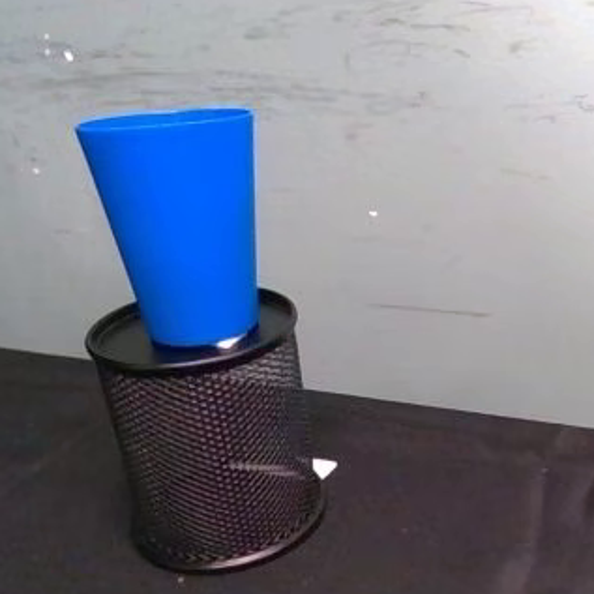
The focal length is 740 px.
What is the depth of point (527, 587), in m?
0.298
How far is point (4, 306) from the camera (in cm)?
93.8
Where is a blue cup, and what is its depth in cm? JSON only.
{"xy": [171, 173], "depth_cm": 25.0}
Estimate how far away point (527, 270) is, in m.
0.657
